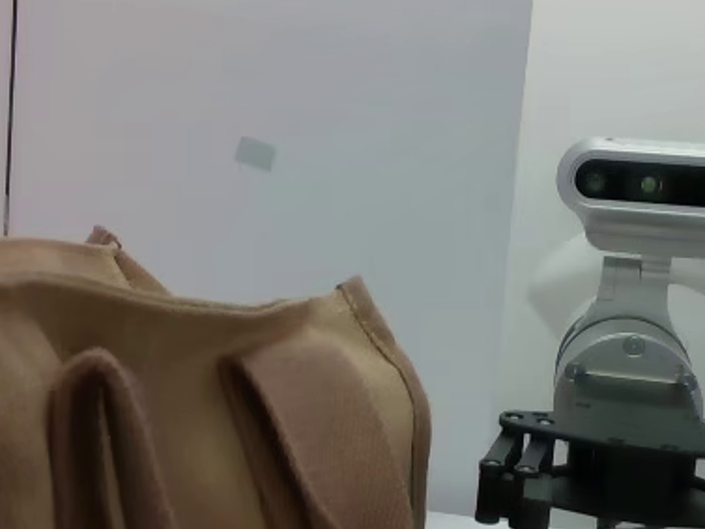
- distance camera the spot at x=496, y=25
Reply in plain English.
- Its depth is about 85.4cm.
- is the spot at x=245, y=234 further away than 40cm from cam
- Yep.
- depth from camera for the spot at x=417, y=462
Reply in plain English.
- Roughly 35.4cm.
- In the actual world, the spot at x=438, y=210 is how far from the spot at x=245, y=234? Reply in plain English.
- approx 15.0cm
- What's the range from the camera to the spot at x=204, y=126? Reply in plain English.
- Looks like 88.4cm.
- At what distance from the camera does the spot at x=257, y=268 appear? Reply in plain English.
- Roughly 88.8cm from the viewpoint.
